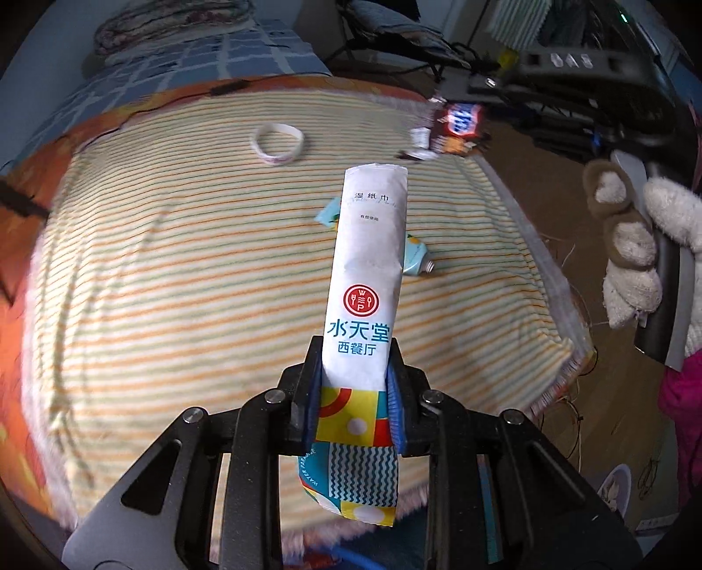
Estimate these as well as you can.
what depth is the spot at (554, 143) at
14.8 cm
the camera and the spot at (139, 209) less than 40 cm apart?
yes
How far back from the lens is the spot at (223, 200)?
21.9 cm
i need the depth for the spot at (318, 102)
33.3 cm
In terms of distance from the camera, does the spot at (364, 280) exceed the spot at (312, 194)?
no
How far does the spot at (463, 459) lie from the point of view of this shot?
5.0 cm
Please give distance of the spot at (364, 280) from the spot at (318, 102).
34.5 cm
